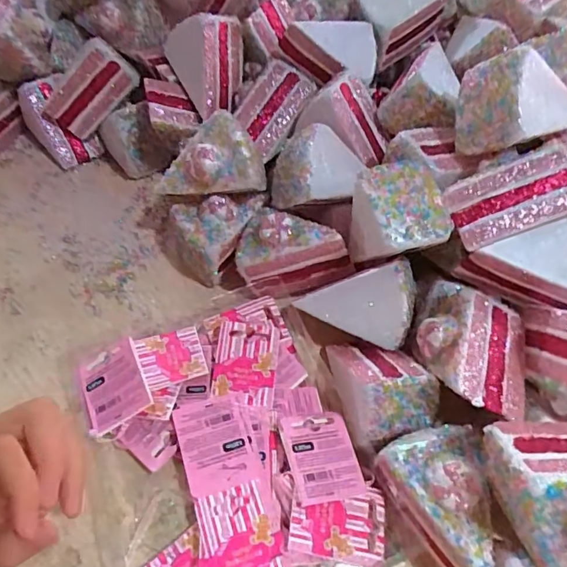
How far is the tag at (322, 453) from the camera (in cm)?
30.4
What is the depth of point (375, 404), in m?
0.297
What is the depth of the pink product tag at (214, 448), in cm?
30.9
